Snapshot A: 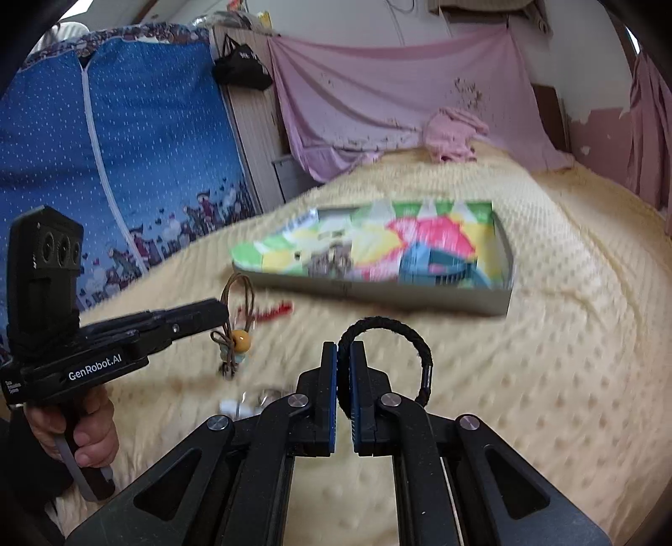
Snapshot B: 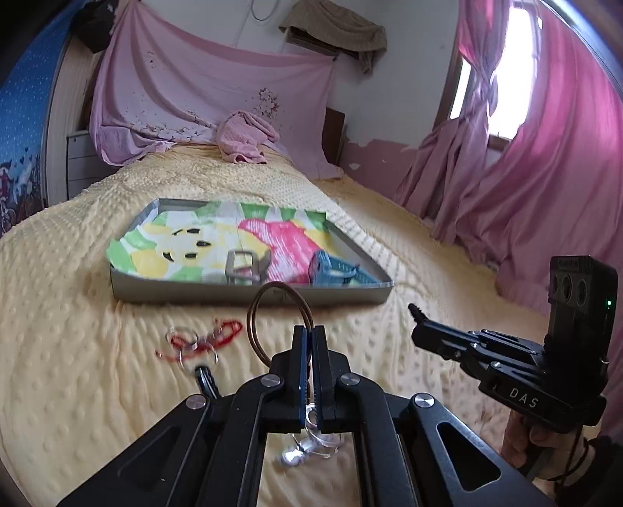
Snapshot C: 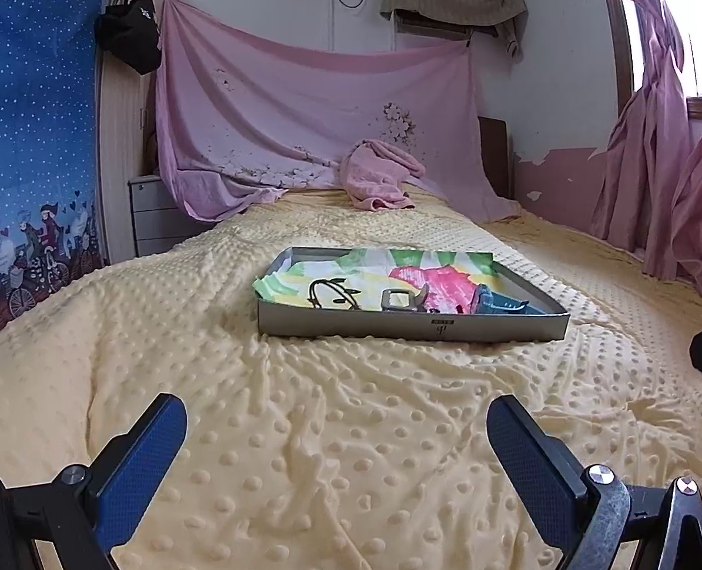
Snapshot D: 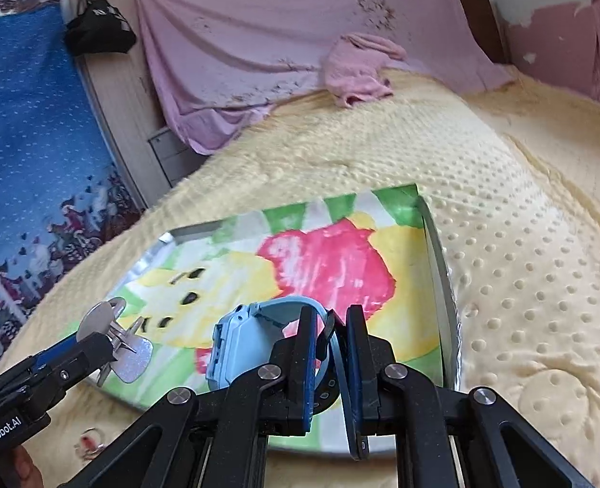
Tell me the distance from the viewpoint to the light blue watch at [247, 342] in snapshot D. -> 12.8 cm
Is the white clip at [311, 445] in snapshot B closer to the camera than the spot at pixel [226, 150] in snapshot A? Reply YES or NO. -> YES
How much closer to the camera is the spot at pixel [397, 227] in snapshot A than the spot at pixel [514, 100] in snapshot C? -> 133.1 cm
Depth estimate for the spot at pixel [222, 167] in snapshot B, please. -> 80.9 cm
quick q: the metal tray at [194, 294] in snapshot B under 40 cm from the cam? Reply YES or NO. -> YES
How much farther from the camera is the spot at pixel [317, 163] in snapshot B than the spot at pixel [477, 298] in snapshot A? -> 133.9 cm
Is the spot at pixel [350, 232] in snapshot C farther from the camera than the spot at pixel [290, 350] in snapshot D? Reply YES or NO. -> YES
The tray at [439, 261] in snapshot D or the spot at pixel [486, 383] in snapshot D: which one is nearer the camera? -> The spot at pixel [486, 383] in snapshot D
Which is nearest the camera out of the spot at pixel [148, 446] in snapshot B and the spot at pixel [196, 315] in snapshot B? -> The spot at pixel [148, 446] in snapshot B
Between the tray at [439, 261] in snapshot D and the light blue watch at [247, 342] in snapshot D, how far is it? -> 15.6 cm
